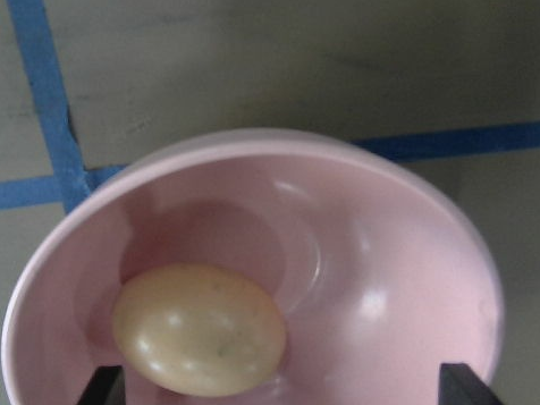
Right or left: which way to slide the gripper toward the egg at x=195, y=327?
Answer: That's left.
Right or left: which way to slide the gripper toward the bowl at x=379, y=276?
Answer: That's right.
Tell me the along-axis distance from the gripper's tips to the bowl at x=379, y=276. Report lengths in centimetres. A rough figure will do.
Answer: Still 2 centimetres.
